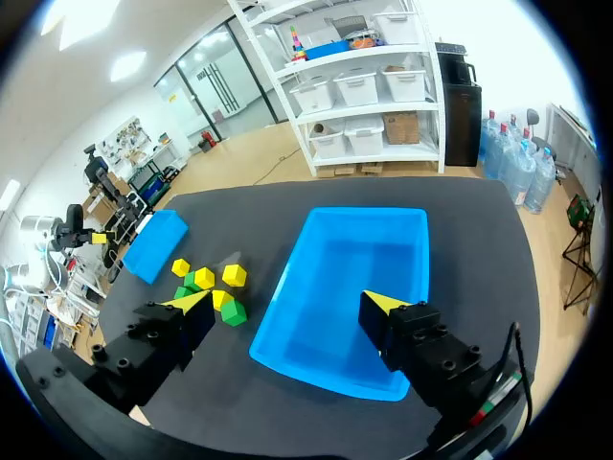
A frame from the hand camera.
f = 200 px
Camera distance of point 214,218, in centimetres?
From the viewpoint of this photo, point 214,218 is 55.1cm away.
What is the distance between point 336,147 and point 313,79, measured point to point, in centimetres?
The 3D distance between point 336,147 and point 313,79 comes to 66.4cm.
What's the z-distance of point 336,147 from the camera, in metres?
The depth of point 336,147 is 1.469m.
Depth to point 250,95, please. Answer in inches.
Point 250,95 is at a depth of 115.5in.
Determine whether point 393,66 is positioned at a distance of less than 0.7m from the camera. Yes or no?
No
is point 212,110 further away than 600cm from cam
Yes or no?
No
